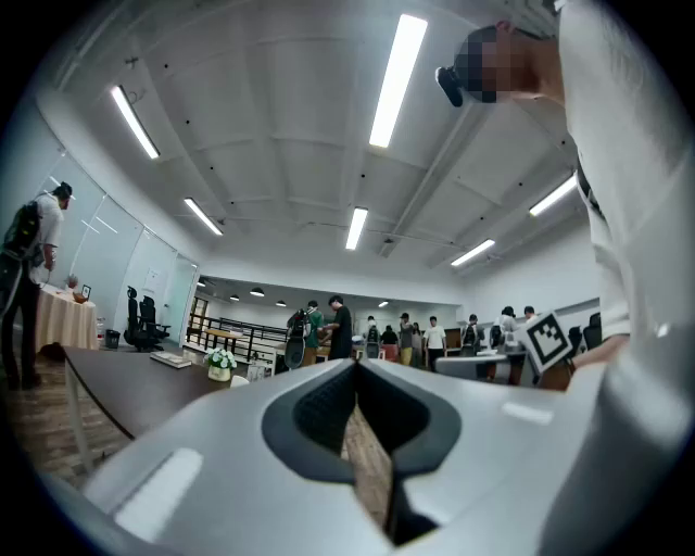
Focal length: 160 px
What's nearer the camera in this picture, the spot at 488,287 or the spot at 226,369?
The spot at 226,369
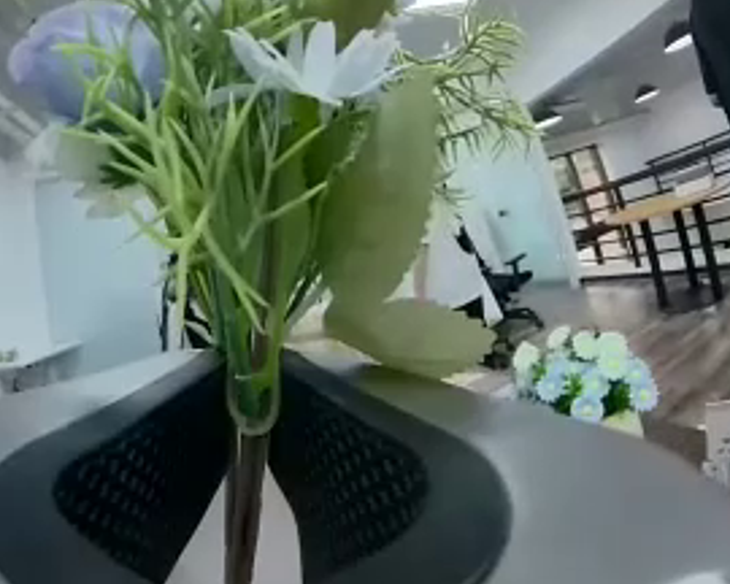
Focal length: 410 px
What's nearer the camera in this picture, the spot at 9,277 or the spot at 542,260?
The spot at 9,277
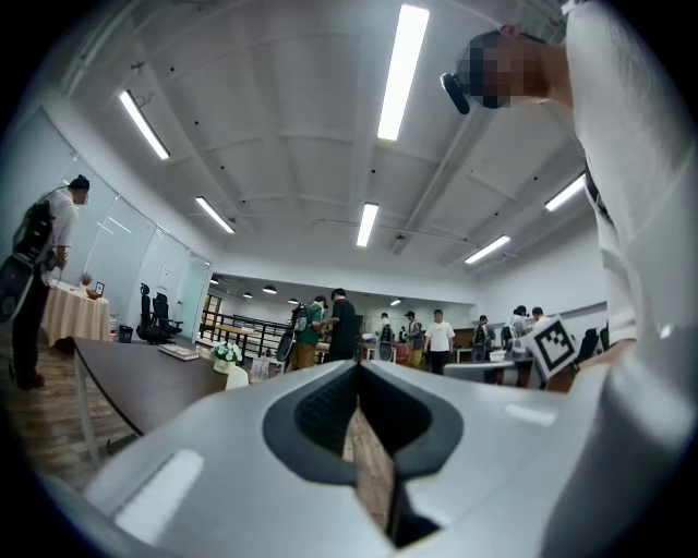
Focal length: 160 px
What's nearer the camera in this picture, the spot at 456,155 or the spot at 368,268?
The spot at 456,155
